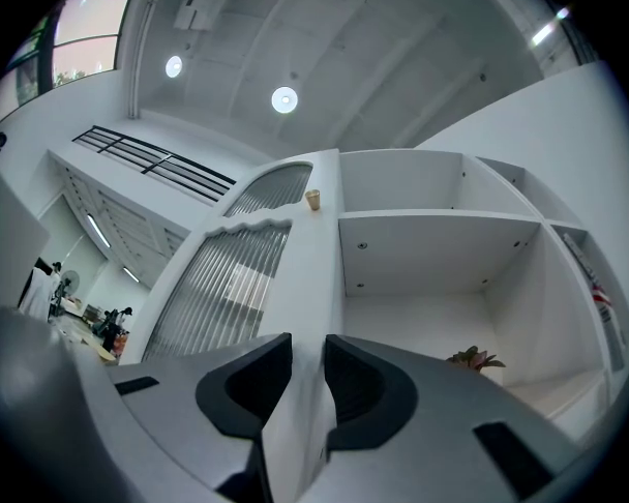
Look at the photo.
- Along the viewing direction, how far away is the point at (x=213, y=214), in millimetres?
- It's roughly 294 mm from the lens.
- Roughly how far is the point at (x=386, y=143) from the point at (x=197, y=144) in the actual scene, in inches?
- They're about 181.0 in apart.
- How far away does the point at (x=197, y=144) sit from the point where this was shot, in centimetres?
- Roughly 261.6 cm.
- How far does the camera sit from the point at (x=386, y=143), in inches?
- That's 138.3 in.
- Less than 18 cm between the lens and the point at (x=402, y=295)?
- no
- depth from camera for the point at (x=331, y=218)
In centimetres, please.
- Its depth is about 19.3 cm.
